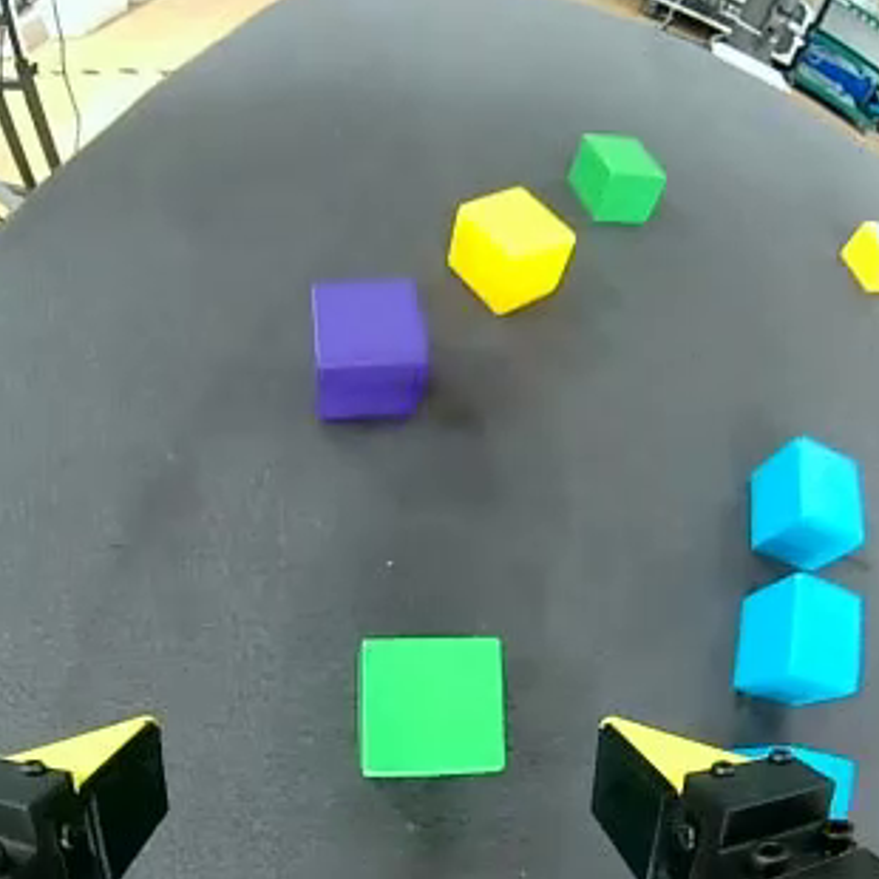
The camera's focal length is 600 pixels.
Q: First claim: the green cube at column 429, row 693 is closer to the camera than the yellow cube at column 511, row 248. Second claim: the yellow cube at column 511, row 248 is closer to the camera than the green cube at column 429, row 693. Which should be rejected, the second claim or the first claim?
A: The second claim.
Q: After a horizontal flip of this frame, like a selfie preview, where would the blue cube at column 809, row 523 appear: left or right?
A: Left.
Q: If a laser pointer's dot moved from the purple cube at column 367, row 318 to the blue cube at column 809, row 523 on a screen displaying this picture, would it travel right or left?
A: Right.
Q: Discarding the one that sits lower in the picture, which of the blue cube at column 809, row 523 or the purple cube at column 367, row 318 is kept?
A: The purple cube.
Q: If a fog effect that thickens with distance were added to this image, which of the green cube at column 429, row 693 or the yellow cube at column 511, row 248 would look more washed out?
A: The yellow cube.
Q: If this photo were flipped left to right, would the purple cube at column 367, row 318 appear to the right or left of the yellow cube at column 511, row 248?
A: Right.
